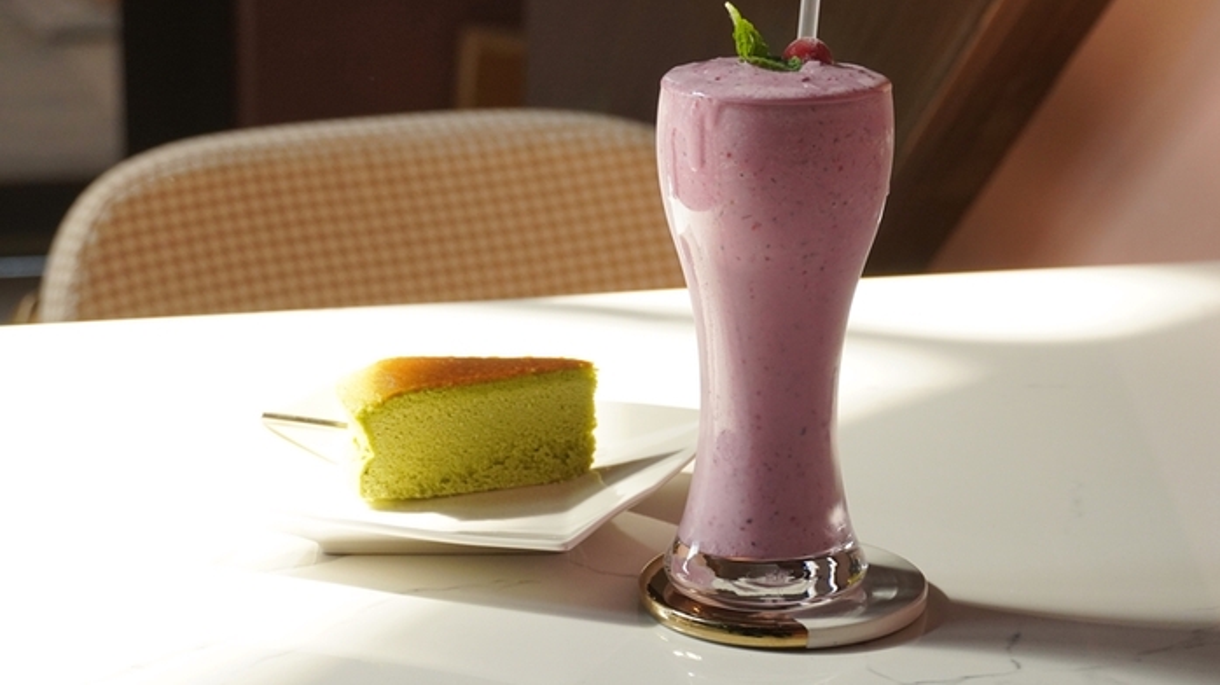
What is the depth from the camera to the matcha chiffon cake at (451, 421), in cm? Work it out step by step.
Opposite edges: (348, 427), (595, 405)
Physical size across the view ~ 9.7 cm
Size in pixels = sqrt((595 - 348)**2 + (427 - 405)**2) = 248 px
Focal length ~ 2880 px
Depth = focal length * physical size / size in pixels = 2880 * 9.7 / 248 = 112.6 cm
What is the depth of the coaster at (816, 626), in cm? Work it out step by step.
Opposite edges: (643, 606), (929, 593)
Physical size across the view ~ 10.3 cm
Size in pixels = sqrt((929 - 643)**2 + (606 - 593)**2) = 286 px
Depth = focal length * physical size / size in pixels = 2880 * 10.3 / 286 = 103.7 cm
